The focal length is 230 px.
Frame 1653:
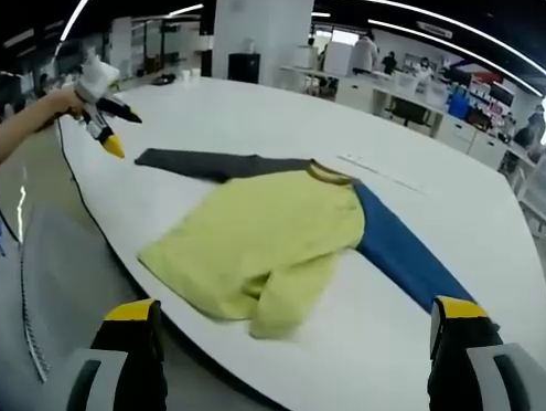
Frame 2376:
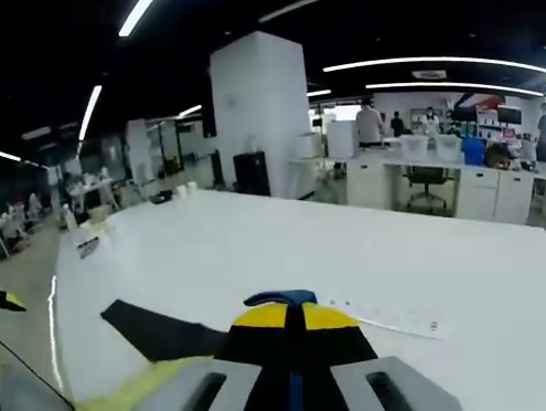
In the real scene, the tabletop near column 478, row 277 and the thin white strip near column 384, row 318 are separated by 0.30 metres, point to point.
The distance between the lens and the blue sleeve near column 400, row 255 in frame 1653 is 0.36 metres.
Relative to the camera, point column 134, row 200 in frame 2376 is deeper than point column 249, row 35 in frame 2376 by 2.69 metres.
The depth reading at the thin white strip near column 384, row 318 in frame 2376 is 0.39 metres.
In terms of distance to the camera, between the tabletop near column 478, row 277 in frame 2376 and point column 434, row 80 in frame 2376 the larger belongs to point column 434, row 80 in frame 2376.
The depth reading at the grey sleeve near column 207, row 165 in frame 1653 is 0.55 metres.
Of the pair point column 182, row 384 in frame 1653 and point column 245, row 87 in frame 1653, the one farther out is point column 245, row 87 in frame 1653.
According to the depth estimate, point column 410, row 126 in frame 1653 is 2.83 metres from the camera.
